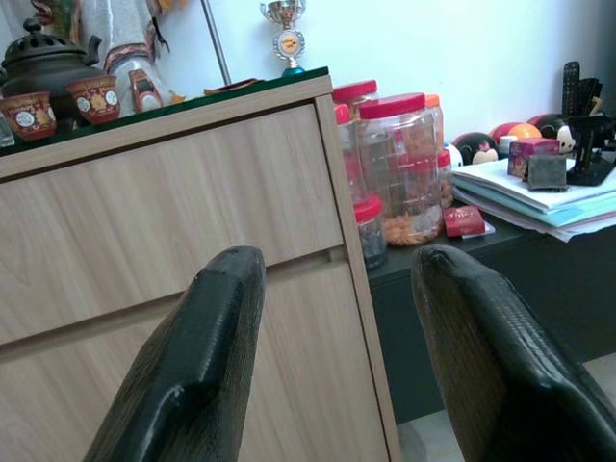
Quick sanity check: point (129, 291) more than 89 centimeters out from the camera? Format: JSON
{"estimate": false}
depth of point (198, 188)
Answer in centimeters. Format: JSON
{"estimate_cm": 37.9}
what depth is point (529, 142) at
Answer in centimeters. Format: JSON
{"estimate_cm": 75.4}
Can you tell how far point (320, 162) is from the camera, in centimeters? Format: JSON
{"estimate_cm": 39.6}
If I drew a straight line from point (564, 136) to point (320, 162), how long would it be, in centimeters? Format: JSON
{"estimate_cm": 84.8}
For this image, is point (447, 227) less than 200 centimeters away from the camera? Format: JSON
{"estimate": true}
